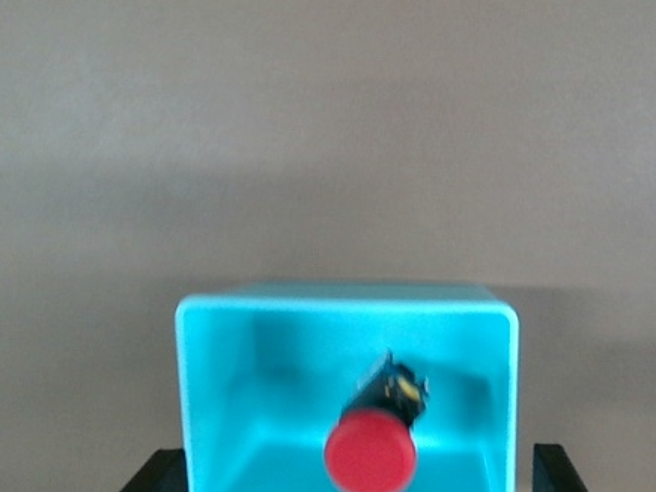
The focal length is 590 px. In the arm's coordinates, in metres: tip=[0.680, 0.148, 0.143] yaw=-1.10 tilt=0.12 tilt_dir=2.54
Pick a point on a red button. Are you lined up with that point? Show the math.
Red button: pixel (370, 450)
Where the gripper would land: (409, 317)
Offset right in the picture ≈ -0.010 m
Offset up in the picture ≈ -0.033 m
Picture right, in the arm's axes = (cos(yaw), sin(yaw)) = (cos(-1.10), sin(-1.10)) = (0.454, -0.891)
Picture up, in the arm's axes = (-sin(yaw), cos(yaw)) = (0.891, 0.454)
Move = offset right · picture right + offset up · picture up = -0.010 · (0.454, -0.891) + (-0.033) · (0.891, 0.454) = (-0.034, -0.006) m
Target = tip + move = (0.680, 0.148) + (-0.034, -0.006) = (0.646, 0.142) m
Distance to move = √((-0.034)² + (-0.006)²) = 0.035 m
Lined up (within 0.02 m)? 0.035 ≥ 0.02, so no
